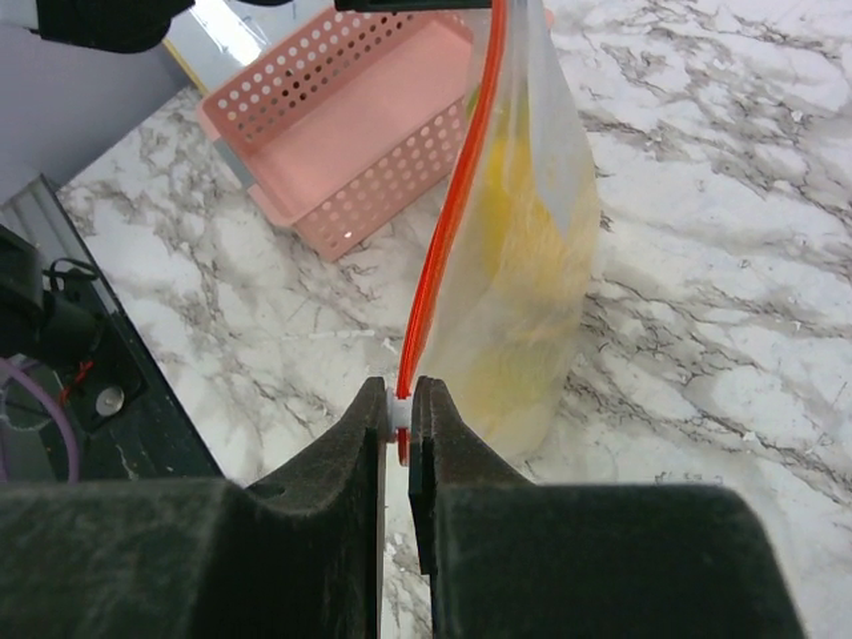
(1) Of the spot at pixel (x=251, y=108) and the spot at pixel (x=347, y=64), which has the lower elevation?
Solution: The one that's lower is the spot at pixel (x=347, y=64).
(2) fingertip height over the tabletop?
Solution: The tool tip's height over the tabletop is 256 millimetres.
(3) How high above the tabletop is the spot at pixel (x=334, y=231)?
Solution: Relative to the tabletop, the height of the spot at pixel (x=334, y=231) is 40 millimetres.
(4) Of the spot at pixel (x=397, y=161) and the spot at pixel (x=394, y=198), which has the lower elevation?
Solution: The one that's lower is the spot at pixel (x=394, y=198).
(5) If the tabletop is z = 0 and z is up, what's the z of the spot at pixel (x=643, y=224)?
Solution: Relative to the tabletop, the height of the spot at pixel (x=643, y=224) is 0 millimetres.
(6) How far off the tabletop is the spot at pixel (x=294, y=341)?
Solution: Relative to the tabletop, the height of the spot at pixel (x=294, y=341) is 0 millimetres.
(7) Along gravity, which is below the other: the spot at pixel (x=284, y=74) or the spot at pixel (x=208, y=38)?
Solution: The one that's lower is the spot at pixel (x=284, y=74).
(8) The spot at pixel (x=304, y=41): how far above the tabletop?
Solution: Relative to the tabletop, the height of the spot at pixel (x=304, y=41) is 71 millimetres.
